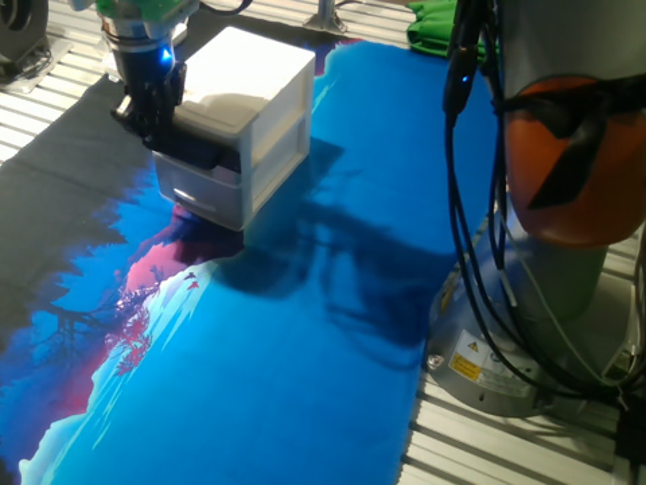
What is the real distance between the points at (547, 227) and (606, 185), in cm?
5.7
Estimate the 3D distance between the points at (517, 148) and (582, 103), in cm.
6.1
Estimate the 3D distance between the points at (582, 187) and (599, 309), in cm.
23.0
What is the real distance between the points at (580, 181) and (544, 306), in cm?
21.0
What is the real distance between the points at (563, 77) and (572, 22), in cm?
3.9
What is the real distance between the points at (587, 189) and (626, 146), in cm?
4.0
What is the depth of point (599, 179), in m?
0.472
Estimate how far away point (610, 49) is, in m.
0.444
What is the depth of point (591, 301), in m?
0.642
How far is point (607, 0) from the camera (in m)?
0.434
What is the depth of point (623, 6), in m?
0.432
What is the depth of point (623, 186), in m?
0.469
